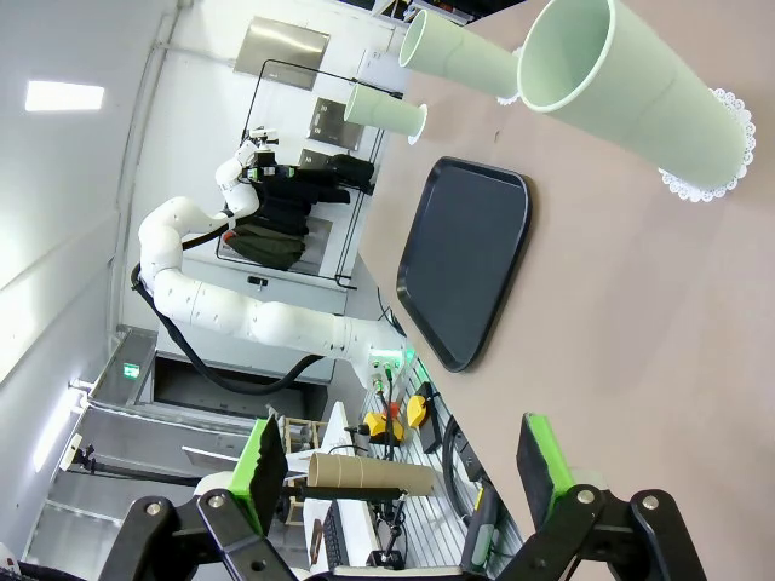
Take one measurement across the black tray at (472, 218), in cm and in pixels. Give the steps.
Real size ≈ 26.5 cm
Edges: (431, 346), (490, 167)
Apparent size = √((490 - 431)² + (346 - 167)²) = 188 px
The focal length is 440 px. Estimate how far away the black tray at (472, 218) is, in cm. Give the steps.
Depth = focal length · real size / apparent size = 440 · 26.5 / 188 = 62.0 cm
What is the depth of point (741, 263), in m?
0.23
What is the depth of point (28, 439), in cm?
216.7
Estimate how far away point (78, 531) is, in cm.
218.3
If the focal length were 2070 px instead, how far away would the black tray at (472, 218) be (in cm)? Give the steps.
Depth = focal length · real size / apparent size = 2070 · 26.5 / 188 = 291.8 cm
